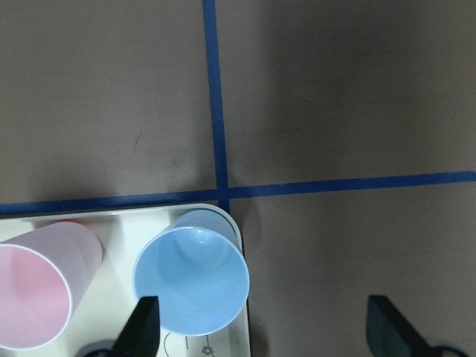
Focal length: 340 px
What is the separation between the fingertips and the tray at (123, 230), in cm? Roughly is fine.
about 19 cm

